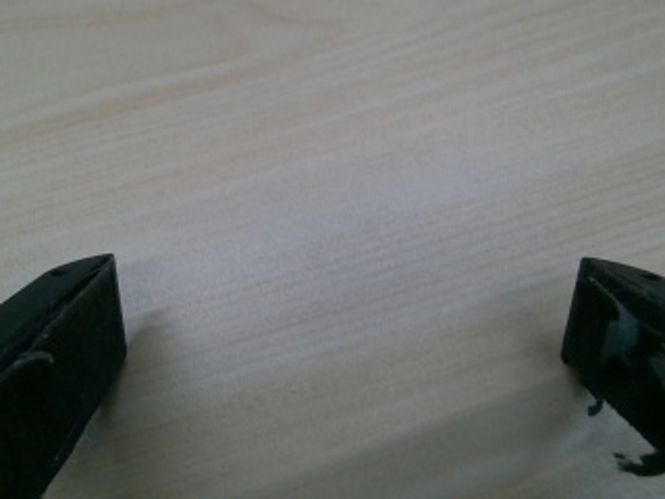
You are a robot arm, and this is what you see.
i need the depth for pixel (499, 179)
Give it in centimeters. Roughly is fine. 12 centimeters.
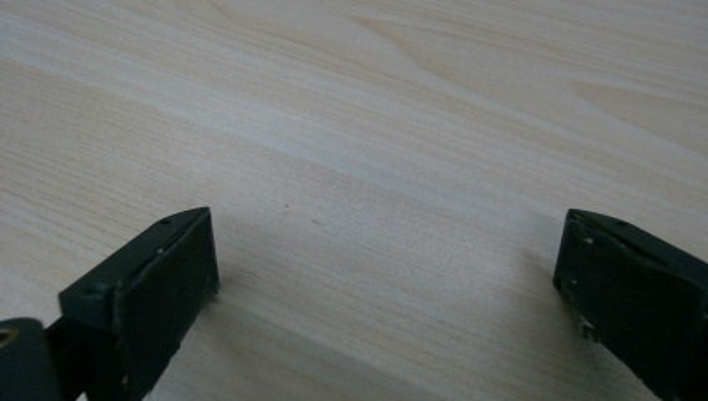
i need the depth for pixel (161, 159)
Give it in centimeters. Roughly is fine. 12 centimeters.
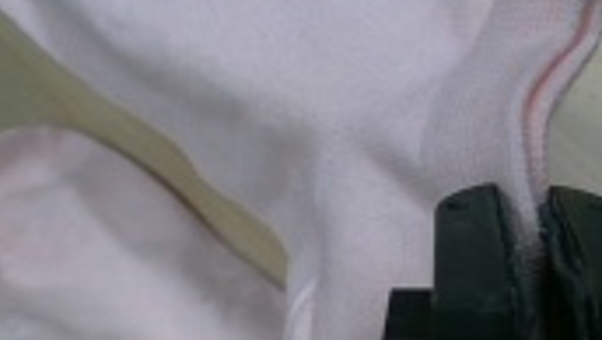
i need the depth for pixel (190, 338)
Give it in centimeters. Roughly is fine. 21 centimeters.
